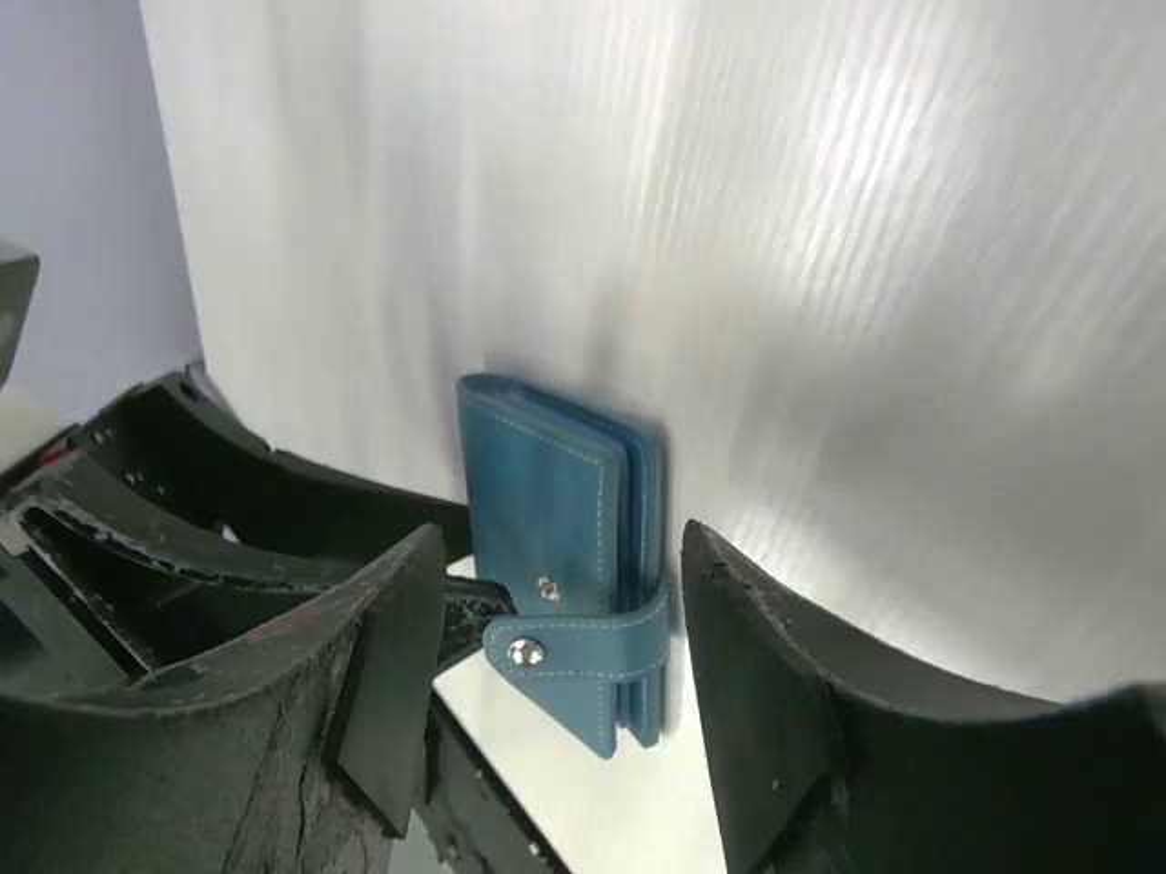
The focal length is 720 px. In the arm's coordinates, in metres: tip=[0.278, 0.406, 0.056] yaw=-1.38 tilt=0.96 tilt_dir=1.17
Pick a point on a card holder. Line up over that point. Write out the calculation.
Card holder: at (565, 477)
Spot straight below the gripper: (695, 485)
Error right in the image ≈ -0.030 m
Error up in the image ≈ -0.004 m
Image right, in the arm's axes = (cos(yaw), sin(yaw)) = (cos(-1.38), sin(-1.38)) = (0.190, -0.982)
Image up, in the arm's axes = (-sin(yaw), cos(yaw)) = (0.982, 0.190)
Move = error right × image right + error up × image up = -0.030 × (0.190, -0.982) + (-0.004) × (0.982, 0.190) = (-0.010, 0.029) m
New position = tip + move = (0.278, 0.406) + (-0.010, 0.029) = (0.268, 0.435) m
Distance to move = √((-0.010)² + 0.029²) = 0.031 m
Lined up before moving (within 0.02 m)? 0.031 ≥ 0.02, so no
